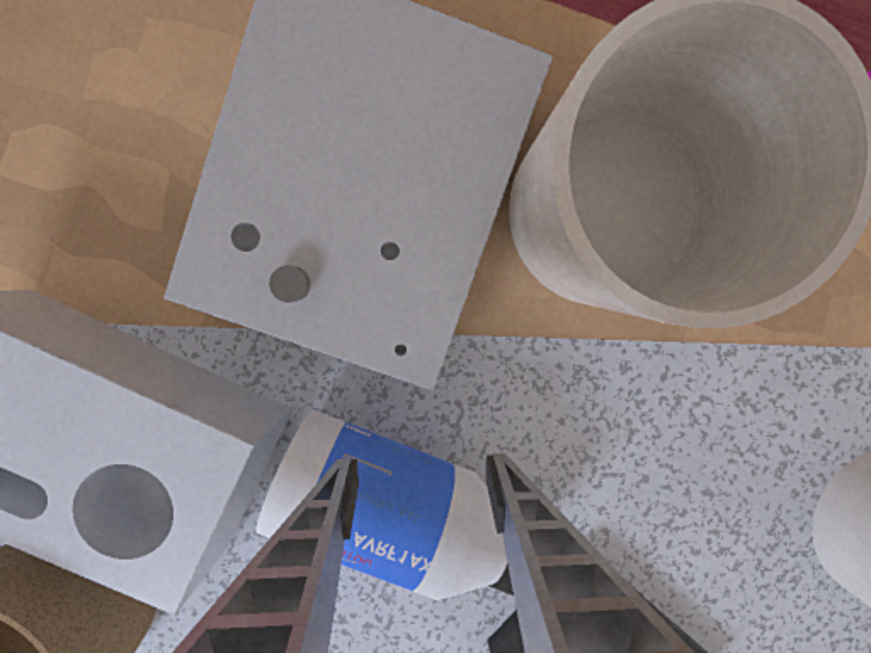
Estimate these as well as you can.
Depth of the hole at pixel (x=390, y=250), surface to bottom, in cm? 0.8
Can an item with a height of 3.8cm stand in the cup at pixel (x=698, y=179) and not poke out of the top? yes
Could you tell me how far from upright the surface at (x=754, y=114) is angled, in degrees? 2
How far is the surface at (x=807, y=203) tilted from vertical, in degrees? 2
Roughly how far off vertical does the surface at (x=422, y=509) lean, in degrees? 56
